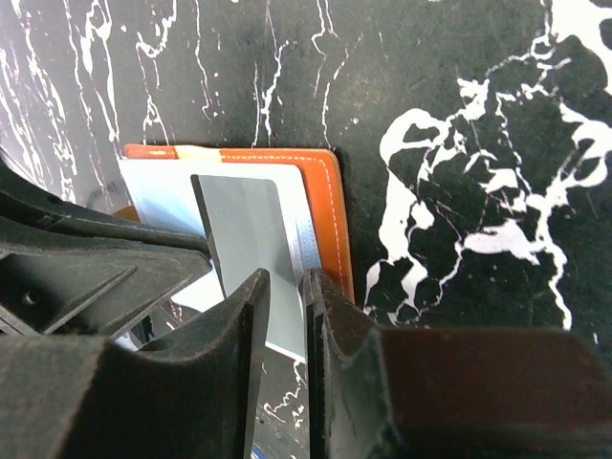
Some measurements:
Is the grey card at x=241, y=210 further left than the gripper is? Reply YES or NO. YES.
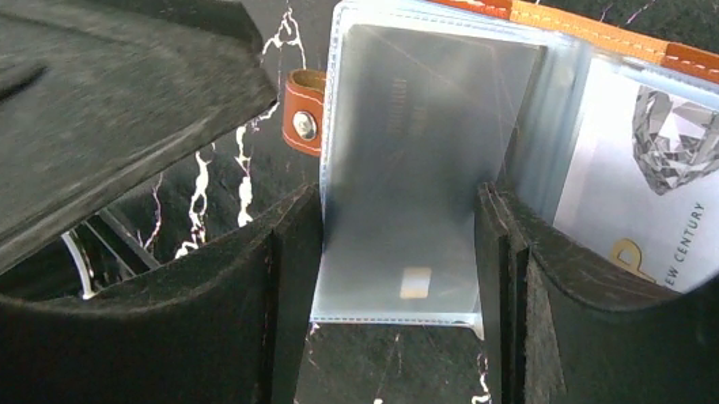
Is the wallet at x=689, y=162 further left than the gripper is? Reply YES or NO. NO.
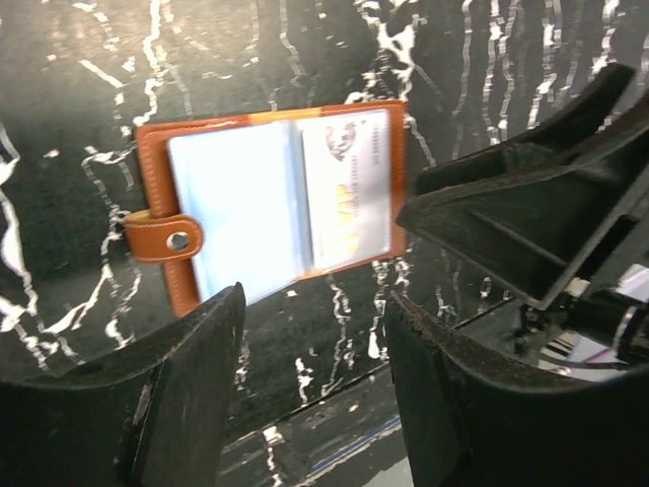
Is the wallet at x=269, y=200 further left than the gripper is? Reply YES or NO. YES.
